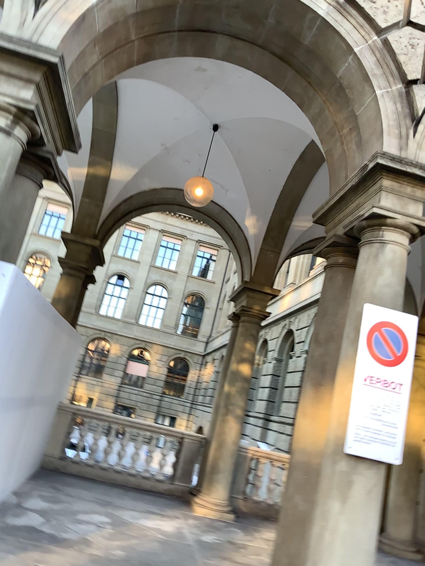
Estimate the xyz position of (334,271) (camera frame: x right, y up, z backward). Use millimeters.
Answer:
(1034, 43, -3975)

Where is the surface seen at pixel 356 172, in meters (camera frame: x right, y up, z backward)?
(1.18, 0.85, -3.84)

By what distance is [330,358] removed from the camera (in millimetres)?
3729

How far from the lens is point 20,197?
3791 millimetres

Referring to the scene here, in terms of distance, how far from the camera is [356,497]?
3.00 meters

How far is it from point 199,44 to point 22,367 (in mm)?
3557

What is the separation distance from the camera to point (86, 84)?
4.26 metres

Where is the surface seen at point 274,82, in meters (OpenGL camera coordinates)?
(0.65, 2.03, -4.89)

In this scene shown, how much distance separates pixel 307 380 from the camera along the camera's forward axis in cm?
394

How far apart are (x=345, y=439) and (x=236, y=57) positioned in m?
3.75

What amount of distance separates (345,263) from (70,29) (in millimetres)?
2807

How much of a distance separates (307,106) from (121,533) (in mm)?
4703

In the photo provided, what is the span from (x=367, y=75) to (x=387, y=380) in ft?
7.91

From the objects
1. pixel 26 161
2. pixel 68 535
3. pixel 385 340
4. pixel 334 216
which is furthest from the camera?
pixel 68 535

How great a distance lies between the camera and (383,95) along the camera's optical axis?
3762 mm

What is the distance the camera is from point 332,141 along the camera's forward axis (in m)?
4.54

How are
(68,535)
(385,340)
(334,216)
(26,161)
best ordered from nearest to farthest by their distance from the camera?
(385,340)
(26,161)
(334,216)
(68,535)

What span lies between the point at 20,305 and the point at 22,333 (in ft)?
1.36

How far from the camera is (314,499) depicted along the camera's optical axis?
123 inches

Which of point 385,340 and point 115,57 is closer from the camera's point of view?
point 385,340

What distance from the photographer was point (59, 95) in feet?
12.0
